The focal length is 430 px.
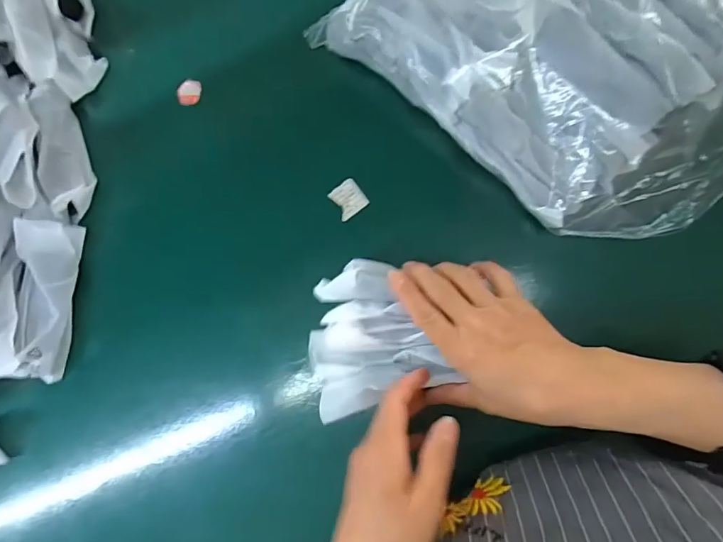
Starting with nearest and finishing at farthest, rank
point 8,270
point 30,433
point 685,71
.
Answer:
point 685,71 → point 8,270 → point 30,433

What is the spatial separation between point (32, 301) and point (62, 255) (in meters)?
0.05

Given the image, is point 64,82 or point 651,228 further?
point 64,82

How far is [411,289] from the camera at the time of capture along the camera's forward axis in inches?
13.26

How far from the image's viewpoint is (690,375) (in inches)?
10.18

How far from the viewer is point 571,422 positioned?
0.915 ft

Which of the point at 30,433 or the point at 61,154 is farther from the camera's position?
the point at 30,433

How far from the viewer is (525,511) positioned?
28.0cm

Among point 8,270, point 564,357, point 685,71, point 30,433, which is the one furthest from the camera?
point 30,433

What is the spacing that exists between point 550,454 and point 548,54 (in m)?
0.30

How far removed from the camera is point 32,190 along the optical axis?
0.39 meters

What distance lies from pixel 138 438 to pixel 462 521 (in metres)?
0.45

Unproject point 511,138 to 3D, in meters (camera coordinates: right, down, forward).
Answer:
(0.115, -0.102, 0.337)

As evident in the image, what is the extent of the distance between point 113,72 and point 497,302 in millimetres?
426

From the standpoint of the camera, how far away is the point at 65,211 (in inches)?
15.99

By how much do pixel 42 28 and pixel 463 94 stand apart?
0.39 metres

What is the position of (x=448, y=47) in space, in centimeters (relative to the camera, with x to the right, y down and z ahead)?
(6.3, -16.3, 31.9)

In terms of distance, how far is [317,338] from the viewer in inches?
13.69

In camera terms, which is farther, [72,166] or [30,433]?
[30,433]

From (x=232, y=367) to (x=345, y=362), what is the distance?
313 millimetres

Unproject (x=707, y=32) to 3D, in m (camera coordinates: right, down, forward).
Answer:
(0.237, -0.163, 0.303)

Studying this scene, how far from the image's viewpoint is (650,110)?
32.3cm

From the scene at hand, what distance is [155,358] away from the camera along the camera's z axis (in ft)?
1.77
